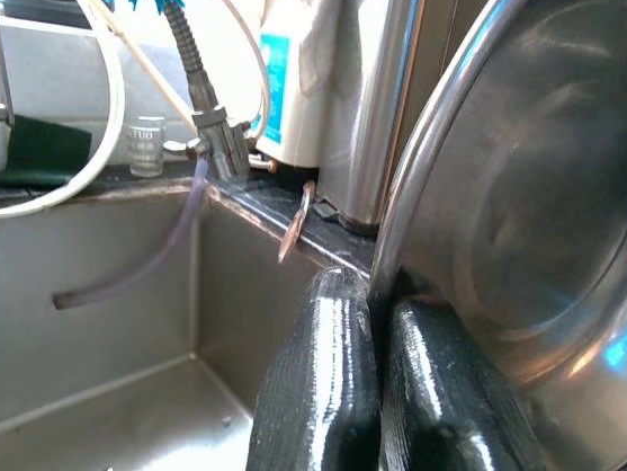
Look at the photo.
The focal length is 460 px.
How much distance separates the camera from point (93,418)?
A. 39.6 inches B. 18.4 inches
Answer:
B. 18.4 inches
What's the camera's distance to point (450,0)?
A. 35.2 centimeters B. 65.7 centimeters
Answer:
A. 35.2 centimeters
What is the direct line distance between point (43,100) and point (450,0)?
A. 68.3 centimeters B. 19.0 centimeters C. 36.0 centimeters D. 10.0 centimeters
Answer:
C. 36.0 centimeters
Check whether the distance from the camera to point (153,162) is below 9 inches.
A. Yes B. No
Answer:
B. No
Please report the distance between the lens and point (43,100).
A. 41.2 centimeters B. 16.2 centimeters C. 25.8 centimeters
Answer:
A. 41.2 centimeters
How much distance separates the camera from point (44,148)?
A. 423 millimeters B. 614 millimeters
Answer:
A. 423 millimeters
